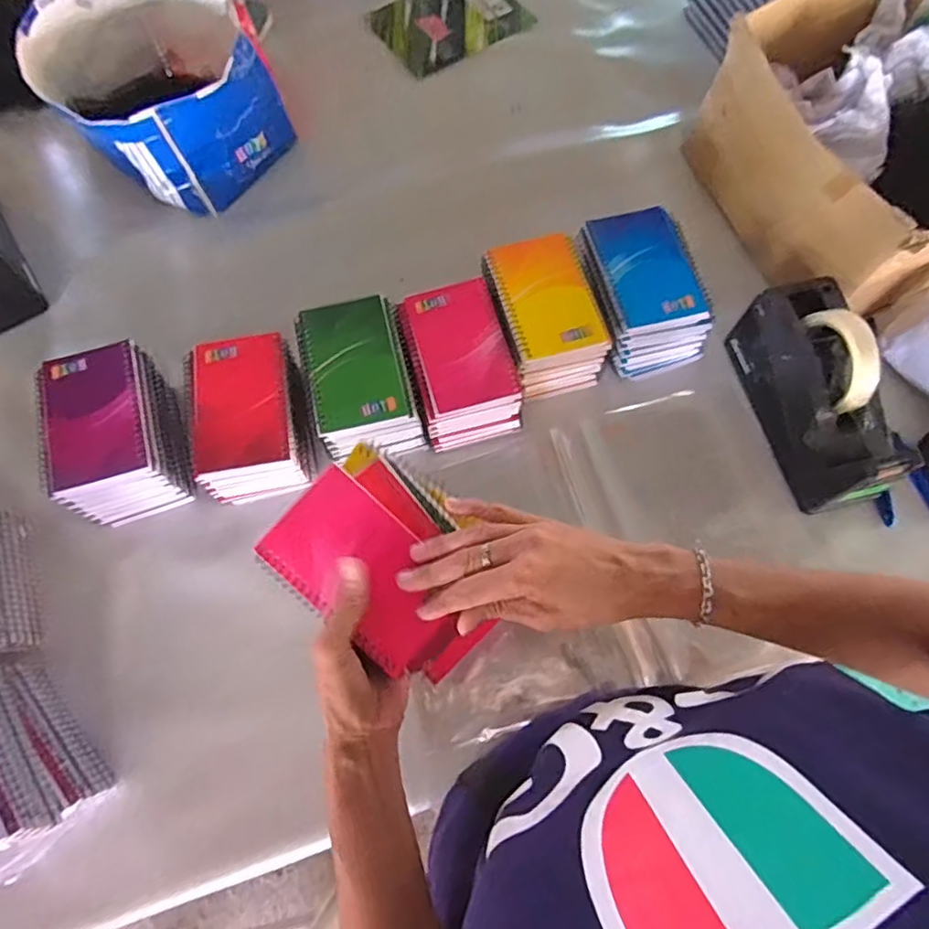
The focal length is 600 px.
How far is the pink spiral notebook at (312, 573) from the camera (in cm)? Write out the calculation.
Endpoints: (293, 504), (448, 644)
Real span ≈ 14.3 cm
Apparent span = sqrt((448 - 293)^2 + (644 - 504)^2) = 209 px
Depth = focal length * real span / apparent span = 600 * 14.3 / 209 = 41.1 cm
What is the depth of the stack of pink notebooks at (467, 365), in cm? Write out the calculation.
Endpoints: (438, 288), (480, 441)
Real span ≈ 16.0 cm
Apparent span = sqrt((480 - 438)^2 + (441 - 288)^2) = 159 px
Depth = focal length * real span / apparent span = 600 * 16.0 / 159 = 60.4 cm
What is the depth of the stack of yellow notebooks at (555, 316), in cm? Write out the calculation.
Endpoints: (525, 240), (574, 389)
Real span ≈ 16.2 cm
Apparent span = sqrt((574 - 525)^2 + (389 - 240)^2) = 157 px
Depth = focal length * real span / apparent span = 600 * 16.2 / 157 = 61.9 cm
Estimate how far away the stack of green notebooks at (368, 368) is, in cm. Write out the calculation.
Endpoints: (356, 299), (393, 452)
Real span ≈ 15.4 cm
Apparent span = sqrt((393 - 356)^2 + (452 - 299)^2) = 157 px
Depth = focal length * real span / apparent span = 600 * 15.4 / 157 = 58.9 cm
